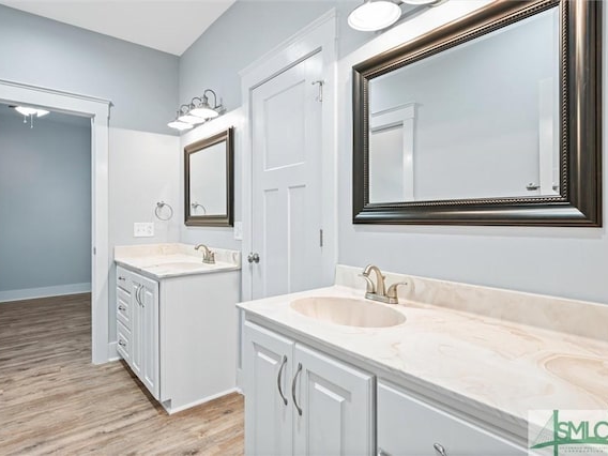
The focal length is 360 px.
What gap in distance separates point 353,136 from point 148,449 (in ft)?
6.13

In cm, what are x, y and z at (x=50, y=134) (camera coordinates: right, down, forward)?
(-377, -139, 522)

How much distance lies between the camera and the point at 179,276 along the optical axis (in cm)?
218

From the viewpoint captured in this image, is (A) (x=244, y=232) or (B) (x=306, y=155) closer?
(B) (x=306, y=155)

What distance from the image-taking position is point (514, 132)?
1163 mm

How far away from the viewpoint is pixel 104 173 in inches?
116

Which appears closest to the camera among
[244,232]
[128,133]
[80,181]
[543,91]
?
[543,91]

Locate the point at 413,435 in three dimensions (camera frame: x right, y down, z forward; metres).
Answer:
(0.25, 0.46, 0.81)

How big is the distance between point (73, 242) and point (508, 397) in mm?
6247

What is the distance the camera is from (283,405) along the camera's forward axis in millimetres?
1173

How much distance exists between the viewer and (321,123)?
1.84m

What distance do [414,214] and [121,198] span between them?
2.60m

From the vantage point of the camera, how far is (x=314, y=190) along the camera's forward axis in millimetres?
1896

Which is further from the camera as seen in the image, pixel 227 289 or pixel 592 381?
pixel 227 289

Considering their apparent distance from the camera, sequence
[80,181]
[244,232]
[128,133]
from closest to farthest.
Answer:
[244,232] → [128,133] → [80,181]

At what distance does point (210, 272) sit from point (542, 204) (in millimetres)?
1851

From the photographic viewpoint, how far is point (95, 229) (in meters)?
2.94

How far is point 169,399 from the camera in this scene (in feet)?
7.08

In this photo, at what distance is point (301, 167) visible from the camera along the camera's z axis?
1.97m

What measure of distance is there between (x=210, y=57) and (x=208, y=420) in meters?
2.64

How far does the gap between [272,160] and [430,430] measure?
173cm

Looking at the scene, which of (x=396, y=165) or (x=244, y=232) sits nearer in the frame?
(x=396, y=165)

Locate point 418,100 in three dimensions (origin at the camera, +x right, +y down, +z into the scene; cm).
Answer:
(46, -51, 145)
